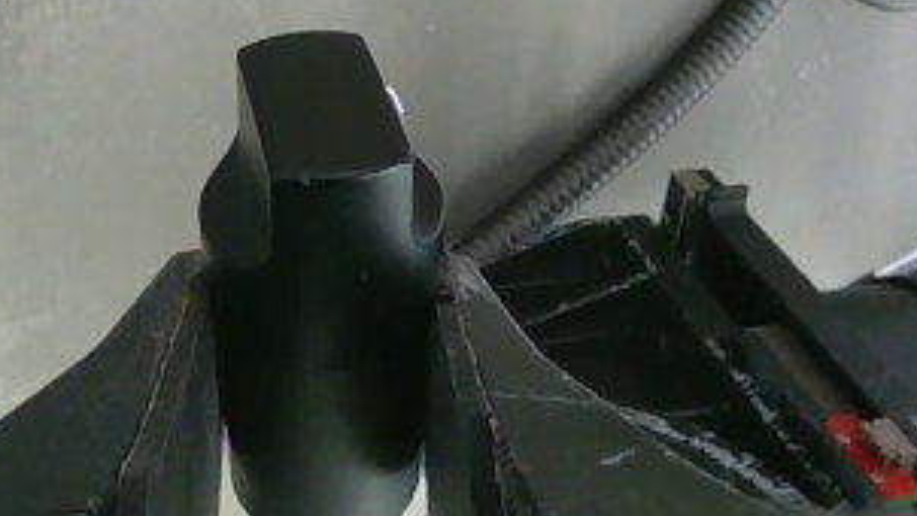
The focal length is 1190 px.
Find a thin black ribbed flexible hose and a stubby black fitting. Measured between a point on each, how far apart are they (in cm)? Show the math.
Thin black ribbed flexible hose: at (733, 25), depth ≈ 35.9 cm
Stubby black fitting: at (320, 204), depth ≈ 10.7 cm
Gap across the image ≈ 13.1 cm
Depth gap = 35.9 - 10.7 = 25.2 cm
Total distance = sqrt(gap across the image^2 + depth gap^2) = sqrt(13.1^2 + 25.2^2) = 28.4 cm
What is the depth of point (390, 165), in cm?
10.7
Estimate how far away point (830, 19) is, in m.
0.409
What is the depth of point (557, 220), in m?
0.335
